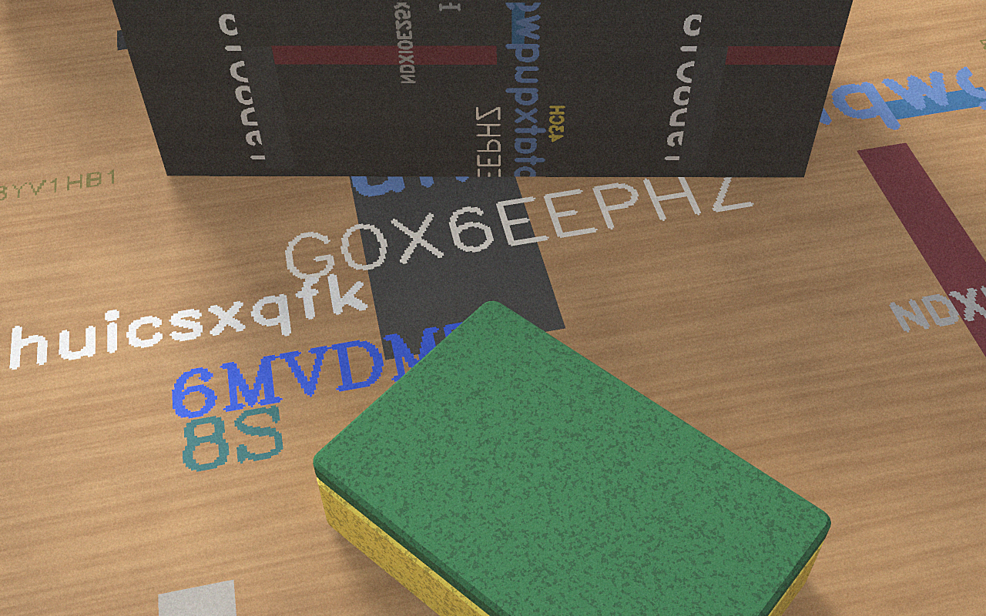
distance camera to the sponge at (557, 490): 24.1 cm
pixel (354, 410) z-depth: 28.8 cm
pixel (815, 291) observed depth: 31.2 cm
dist pixel (849, 27) to the sponge at (557, 490): 22.7 cm
closer to viewer pixel (353, 427) vs pixel (420, 88): Pixel (353, 427)
